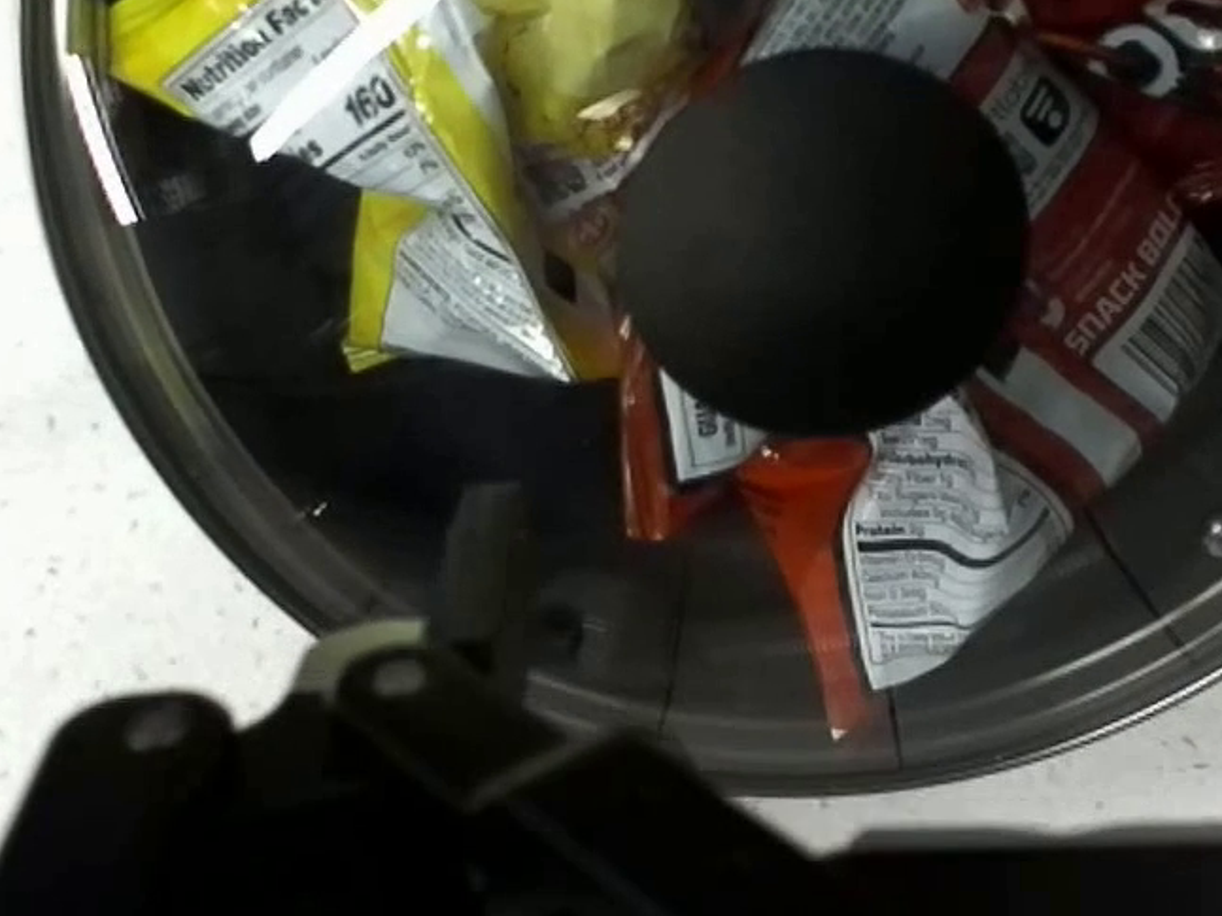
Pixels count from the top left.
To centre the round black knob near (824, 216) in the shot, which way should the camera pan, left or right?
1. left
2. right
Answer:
2
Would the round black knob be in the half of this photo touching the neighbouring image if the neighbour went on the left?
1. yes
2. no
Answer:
2
